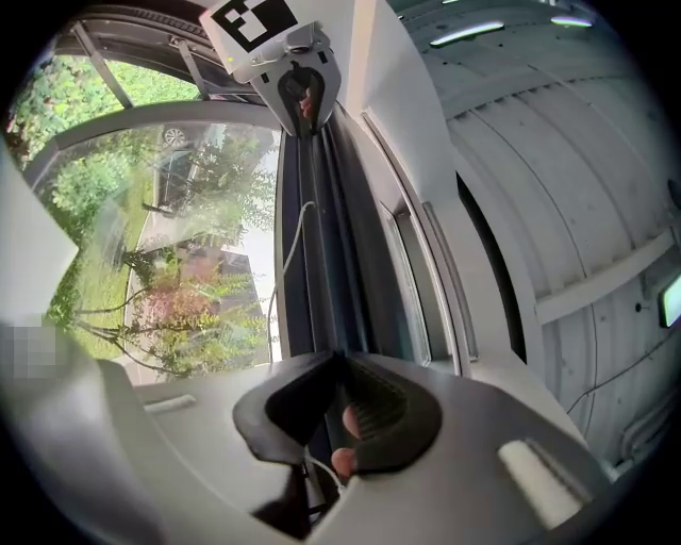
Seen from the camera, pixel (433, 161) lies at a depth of 18.9 in.
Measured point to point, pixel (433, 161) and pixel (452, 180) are 7.6 in apart.
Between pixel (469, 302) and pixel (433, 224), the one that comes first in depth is pixel (469, 302).
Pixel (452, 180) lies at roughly 23.0 in from the camera.
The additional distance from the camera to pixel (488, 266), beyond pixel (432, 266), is 13.7 in.
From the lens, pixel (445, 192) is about 25.8 in away.
